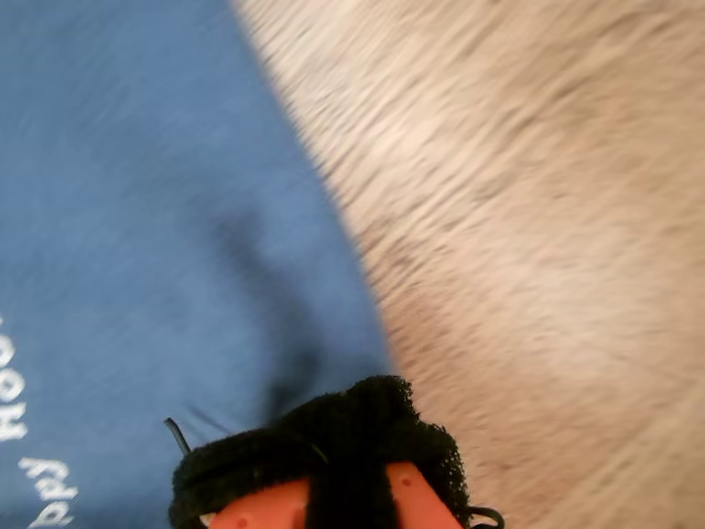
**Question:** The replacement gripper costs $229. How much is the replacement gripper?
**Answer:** It costs $229.

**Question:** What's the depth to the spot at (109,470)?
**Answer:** Somewhere near 5.5 inches.

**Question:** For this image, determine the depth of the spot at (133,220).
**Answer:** Its depth is about 5.2 inches.

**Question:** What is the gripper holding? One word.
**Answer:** Nothing

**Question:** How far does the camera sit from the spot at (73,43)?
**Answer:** I'd say 5.2 inches.

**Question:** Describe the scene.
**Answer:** A blue item with white lettering lies on a light wood-look surface, filling the left side of the view. A gripper with black fuzzy material and orange parts reaches in from the bottom edge. The picture is somewhat blurry.

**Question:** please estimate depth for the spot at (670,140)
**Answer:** Close to 3.9 inches.

